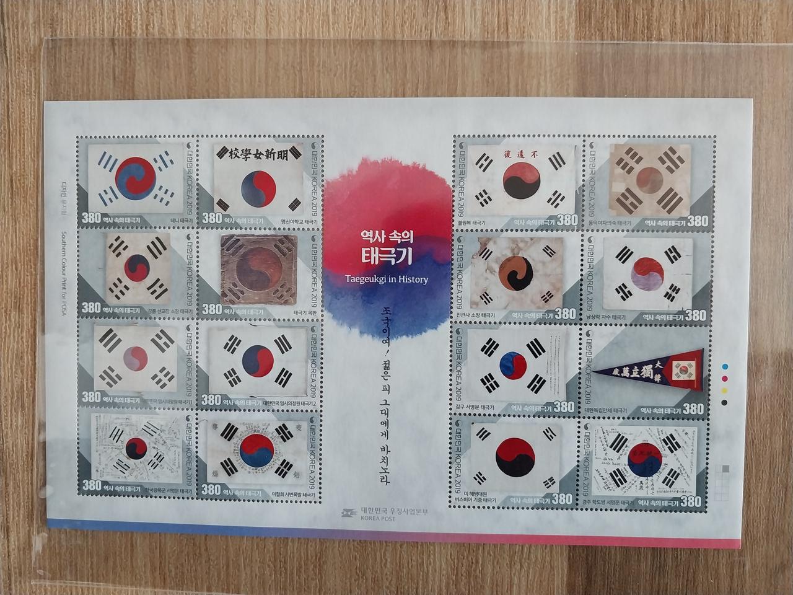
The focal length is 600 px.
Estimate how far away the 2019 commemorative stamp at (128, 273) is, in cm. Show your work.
Edges: (78, 272), (192, 272)
Actual size ≈ 3.7 cm
Apparent size = 192 - 78 = 114 px
Depth = focal length × actual size / apparent size = 600 × 3.7 / 114 = 19.5 cm
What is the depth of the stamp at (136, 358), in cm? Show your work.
Edges: (78, 361), (192, 362)
Actual size ≈ 3.7 cm
Apparent size = √((192 - 78)² + (362 - 361)²) = 114 px
Depth = focal length × actual size / apparent size = 600 × 3.7 / 114 = 19.5 cm
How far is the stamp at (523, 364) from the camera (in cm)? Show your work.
Edges: (453, 369), (577, 369)
Actual size ≈ 3.9 cm
Apparent size = 577 - 453 = 124 px
Depth = focal length × actual size / apparent size = 600 × 3.9 / 124 = 18.9 cm
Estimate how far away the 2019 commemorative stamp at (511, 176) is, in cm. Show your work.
Edges: (456, 179), (579, 179)
Actual size ≈ 3.8 cm
Apparent size = 579 - 456 = 123 px
Depth = focal length × actual size / apparent size = 600 × 3.8 / 123 = 18.5 cm
